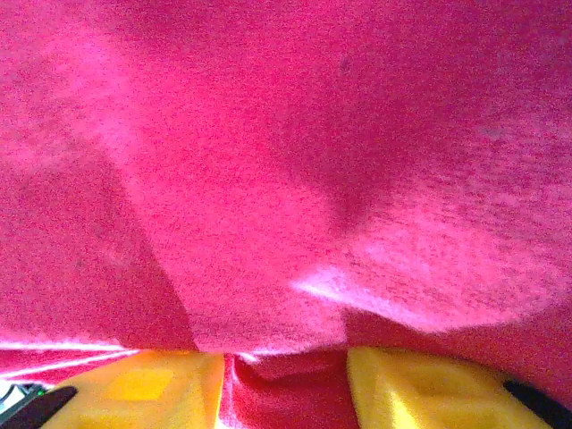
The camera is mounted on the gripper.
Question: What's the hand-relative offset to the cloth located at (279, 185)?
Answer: left by 0.2 cm, then up by 5.0 cm, then back by 0.9 cm

